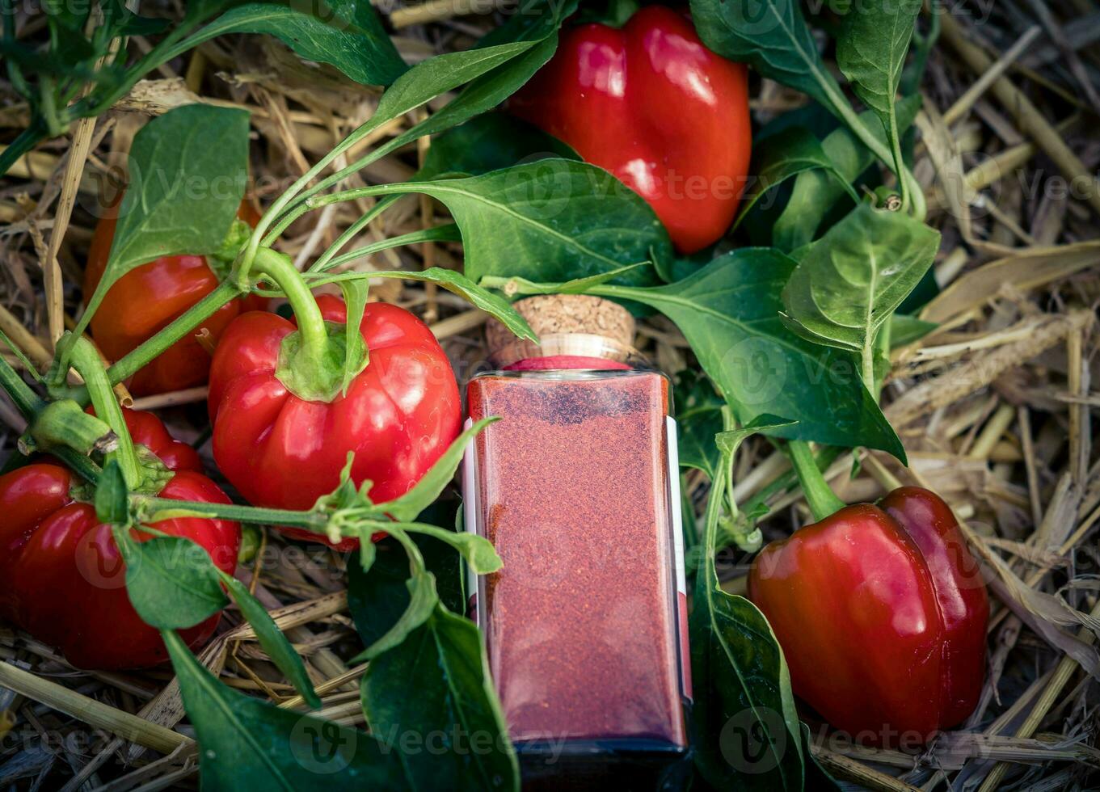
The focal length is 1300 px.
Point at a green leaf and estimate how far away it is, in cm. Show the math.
Position in the image: (768, 351)
Opposite edges: (605, 285), (902, 459)
Apparent size = √((902 − 605)² + (459 − 285)²) = 344 px
Physical size ≈ 8.8 cm
Depth = focal length × physical size / apparent size = 1300 × 8.8 / 344 = 33.3 cm
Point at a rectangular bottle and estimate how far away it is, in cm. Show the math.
Position in the image: (582, 563)
Opposite edges: (545, 339), (599, 771)
Apparent size = √((599 − 545)² + (771 − 339)²) = 435 px
Physical size ≈ 9.8 cm
Depth = focal length × physical size / apparent size = 1300 × 9.8 / 435 = 29.3 cm
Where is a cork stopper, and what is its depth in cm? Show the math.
Position in the image: (566, 329)
Opposite edges: (485, 334), (634, 325)
Apparent size = √((634 − 485)² + (334 − 325)²) = 149 px
Physical size ≈ 3.7 cm
Depth = focal length × physical size / apparent size = 1300 × 3.7 / 149 = 32.3 cm
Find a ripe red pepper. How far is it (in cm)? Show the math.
Position in the image: (879, 617)
Opposite edges: (837, 511), (928, 738)
Apparent size = √((928 − 837)² + (738 − 511)²) = 245 px
Physical size ≈ 5.9 cm
Depth = focal length × physical size / apparent size = 1300 × 5.9 / 245 = 31.3 cm
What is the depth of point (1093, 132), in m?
0.397
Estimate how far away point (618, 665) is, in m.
0.286
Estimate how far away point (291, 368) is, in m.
0.296
